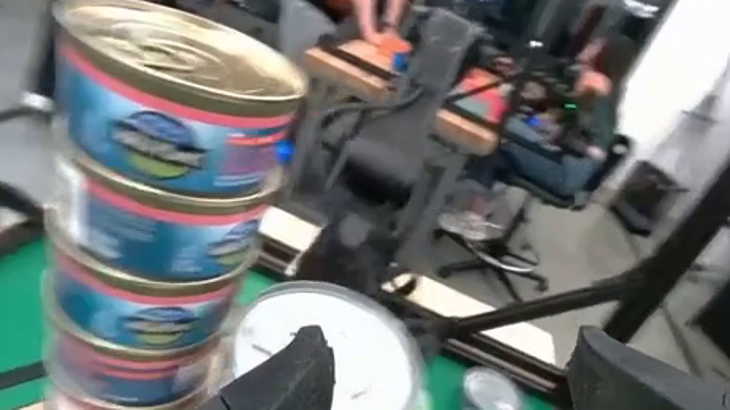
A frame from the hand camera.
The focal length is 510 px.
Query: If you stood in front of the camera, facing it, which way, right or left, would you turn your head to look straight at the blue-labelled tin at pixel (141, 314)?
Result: Right.
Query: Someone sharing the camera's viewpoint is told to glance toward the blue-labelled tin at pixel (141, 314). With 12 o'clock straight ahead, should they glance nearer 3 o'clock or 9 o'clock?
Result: 9 o'clock.
